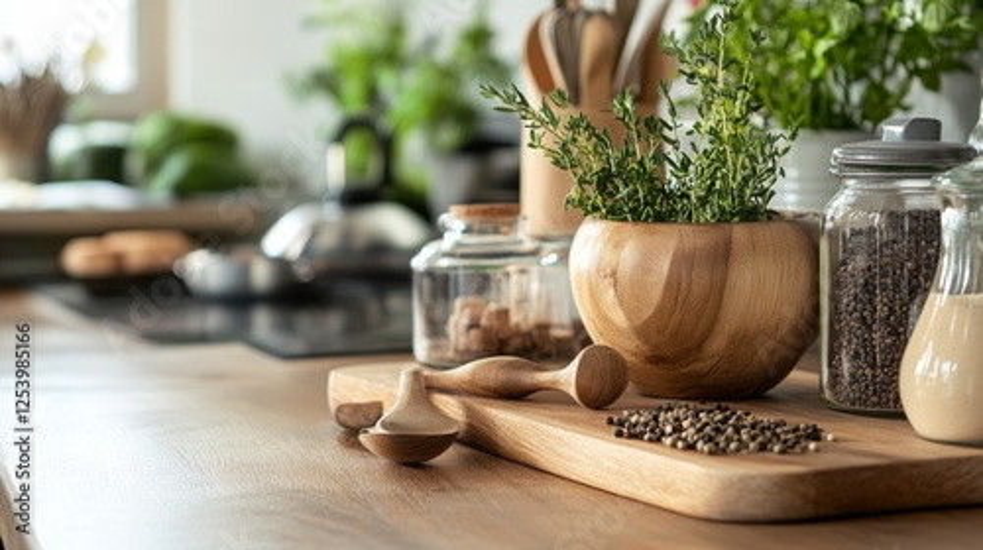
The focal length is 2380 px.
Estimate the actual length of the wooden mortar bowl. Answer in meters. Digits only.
0.14
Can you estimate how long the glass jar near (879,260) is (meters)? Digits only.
0.17
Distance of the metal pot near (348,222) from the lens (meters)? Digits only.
2.60
